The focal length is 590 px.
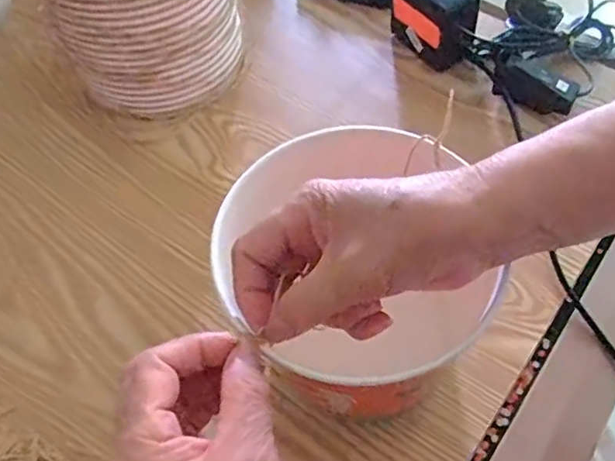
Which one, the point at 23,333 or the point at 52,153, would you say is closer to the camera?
the point at 23,333

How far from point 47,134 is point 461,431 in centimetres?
44.3

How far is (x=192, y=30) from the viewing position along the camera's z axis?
0.527 m

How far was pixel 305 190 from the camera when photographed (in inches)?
11.47

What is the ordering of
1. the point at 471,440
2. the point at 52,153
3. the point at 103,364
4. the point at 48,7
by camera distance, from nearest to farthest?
the point at 471,440
the point at 103,364
the point at 48,7
the point at 52,153

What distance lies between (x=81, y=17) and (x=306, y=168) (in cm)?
24.7

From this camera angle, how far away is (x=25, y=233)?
515mm

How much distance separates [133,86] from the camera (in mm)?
548

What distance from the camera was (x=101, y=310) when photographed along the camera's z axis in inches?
18.53

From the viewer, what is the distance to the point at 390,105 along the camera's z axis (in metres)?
0.563

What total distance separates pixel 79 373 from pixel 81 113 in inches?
10.06

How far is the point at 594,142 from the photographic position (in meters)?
0.265

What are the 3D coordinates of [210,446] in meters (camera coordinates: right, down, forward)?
(-0.039, 0.090, 0.247)

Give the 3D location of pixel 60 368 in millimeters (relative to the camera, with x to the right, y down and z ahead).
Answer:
(-174, 100, 446)

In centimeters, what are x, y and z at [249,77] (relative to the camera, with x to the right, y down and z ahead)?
(-5.2, -14.5, 59.5)

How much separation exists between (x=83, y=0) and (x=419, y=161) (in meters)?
0.290

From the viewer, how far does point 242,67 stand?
599mm

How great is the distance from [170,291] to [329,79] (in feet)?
0.862

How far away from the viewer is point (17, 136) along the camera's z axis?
22.74 inches

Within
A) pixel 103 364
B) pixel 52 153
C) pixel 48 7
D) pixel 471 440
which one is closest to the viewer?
pixel 471 440

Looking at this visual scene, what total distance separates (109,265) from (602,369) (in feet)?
1.281

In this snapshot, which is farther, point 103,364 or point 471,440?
point 103,364

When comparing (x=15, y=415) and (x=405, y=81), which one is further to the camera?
(x=405, y=81)
